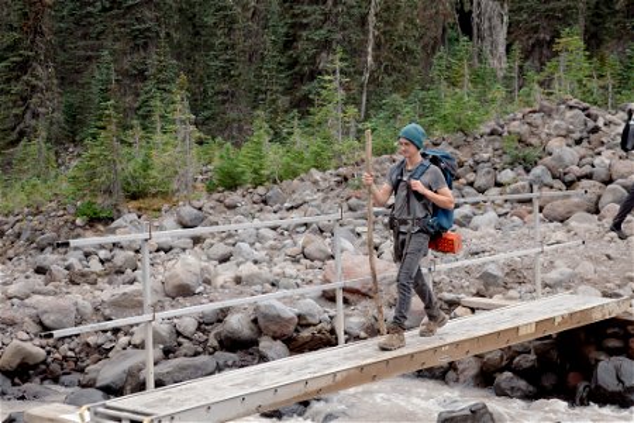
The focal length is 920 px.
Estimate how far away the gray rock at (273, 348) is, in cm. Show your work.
Edges: (257, 349), (288, 349)
Actual span ~ 34.5 cm
Apparent span = 288 - 257 = 31 px
Depth = focal length * actual span / apparent span = 920 * 34.5 / 31 = 1023.9 cm
